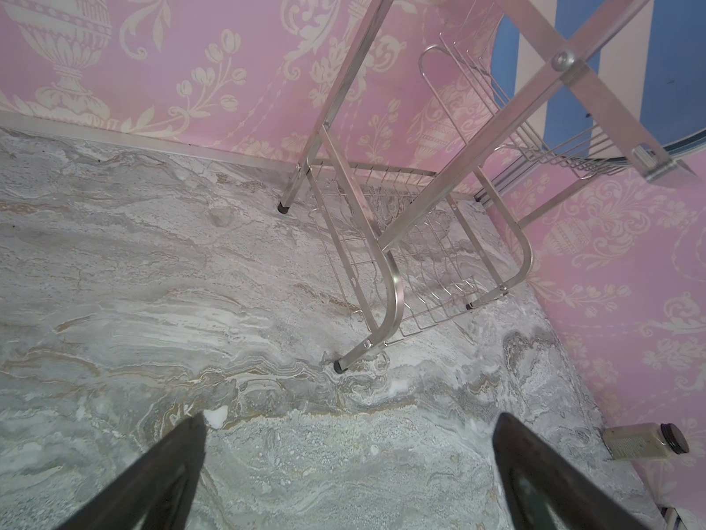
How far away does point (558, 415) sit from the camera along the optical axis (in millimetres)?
553

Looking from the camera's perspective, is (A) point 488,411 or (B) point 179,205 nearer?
(B) point 179,205

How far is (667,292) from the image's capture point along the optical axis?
59.6 cm

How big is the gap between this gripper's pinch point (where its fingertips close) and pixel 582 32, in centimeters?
20.5

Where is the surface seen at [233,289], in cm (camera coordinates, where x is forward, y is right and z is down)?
(34.8, -14.0, 2.6)

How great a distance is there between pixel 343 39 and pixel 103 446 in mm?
470

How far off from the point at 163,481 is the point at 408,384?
14.78 inches

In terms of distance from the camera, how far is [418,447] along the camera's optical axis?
1.231 ft

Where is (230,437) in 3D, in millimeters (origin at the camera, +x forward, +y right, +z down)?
(279, -114, 150)

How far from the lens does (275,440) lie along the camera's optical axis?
29.7cm

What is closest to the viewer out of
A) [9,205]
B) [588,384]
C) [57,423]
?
[57,423]

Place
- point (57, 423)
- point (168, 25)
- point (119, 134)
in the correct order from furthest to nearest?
point (119, 134)
point (168, 25)
point (57, 423)

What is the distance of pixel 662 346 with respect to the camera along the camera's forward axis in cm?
60.5

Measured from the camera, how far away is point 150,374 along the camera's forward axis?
0.886ft

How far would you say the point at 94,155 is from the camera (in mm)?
336

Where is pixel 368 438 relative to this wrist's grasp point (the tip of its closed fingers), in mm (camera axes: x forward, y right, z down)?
(253, 20, 138)

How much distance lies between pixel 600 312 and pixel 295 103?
762 mm

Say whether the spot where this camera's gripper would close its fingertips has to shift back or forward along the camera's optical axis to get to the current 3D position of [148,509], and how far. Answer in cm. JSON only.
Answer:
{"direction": "back", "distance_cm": 2.7}

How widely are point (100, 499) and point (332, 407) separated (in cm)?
30.2

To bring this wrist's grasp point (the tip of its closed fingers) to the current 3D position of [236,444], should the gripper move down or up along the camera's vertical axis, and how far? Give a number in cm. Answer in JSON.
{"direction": "down", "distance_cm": 10.7}

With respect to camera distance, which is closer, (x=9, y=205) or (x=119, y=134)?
(x=9, y=205)

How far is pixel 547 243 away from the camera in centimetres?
76.1

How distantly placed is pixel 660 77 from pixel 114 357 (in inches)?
20.82

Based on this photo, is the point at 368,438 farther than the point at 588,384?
No

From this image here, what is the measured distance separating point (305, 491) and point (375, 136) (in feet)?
1.645

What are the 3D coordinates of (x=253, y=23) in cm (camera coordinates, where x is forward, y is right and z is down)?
(33.4, -11.3, -25.8)

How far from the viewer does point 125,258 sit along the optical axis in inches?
11.96
